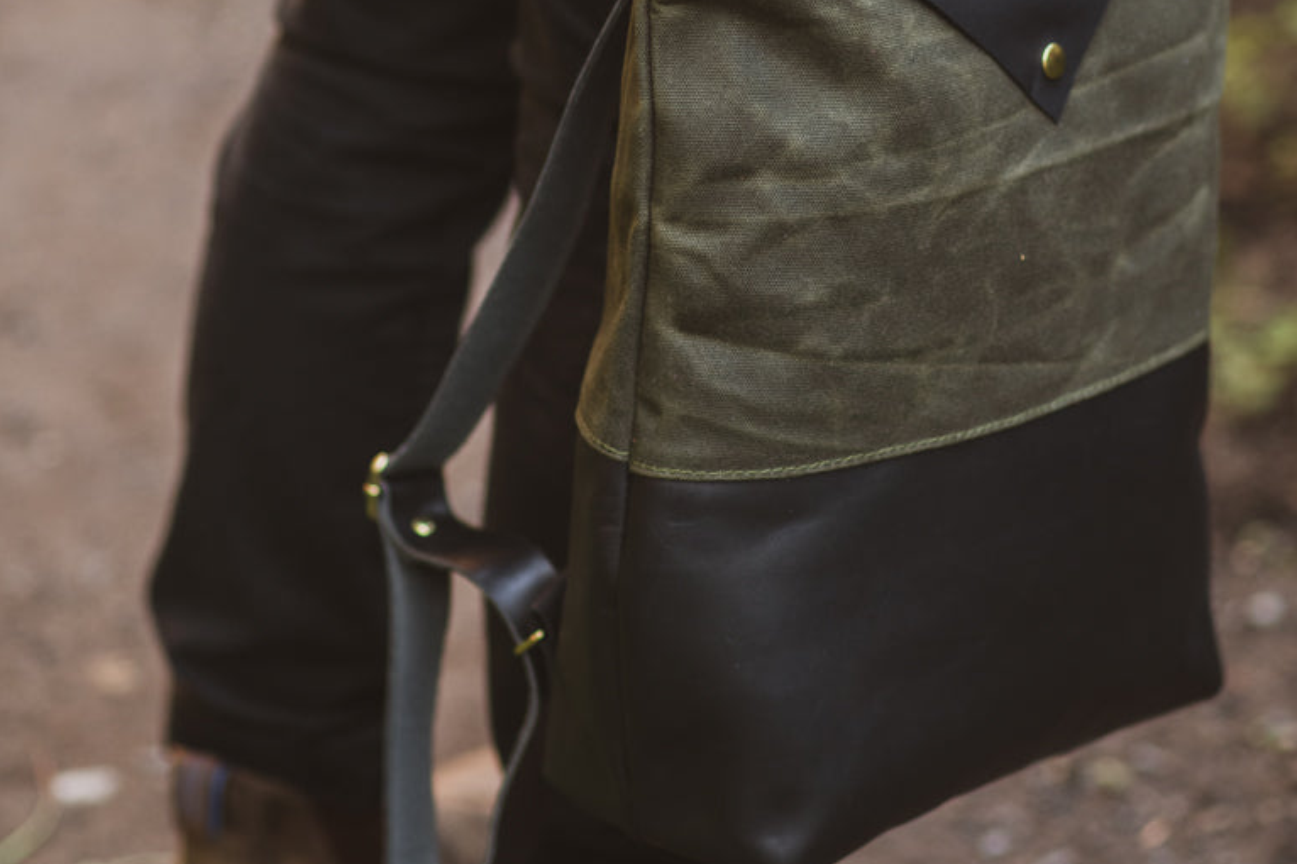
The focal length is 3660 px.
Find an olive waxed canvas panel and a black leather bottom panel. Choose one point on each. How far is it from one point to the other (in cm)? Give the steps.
Olive waxed canvas panel: pixel (893, 177), depth ≈ 146.8 cm
Black leather bottom panel: pixel (881, 629), depth ≈ 150.6 cm
Offset across the image ≈ 18.7 cm
Depth offset = 150.6 − 146.8 = 3.8 cm
Straight-line distance = √(offset across the image² + depth offset²) = √(18.7² + 3.8²) = 19.1 cm
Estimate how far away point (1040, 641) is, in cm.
156.3
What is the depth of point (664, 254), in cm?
144.7
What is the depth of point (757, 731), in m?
1.479
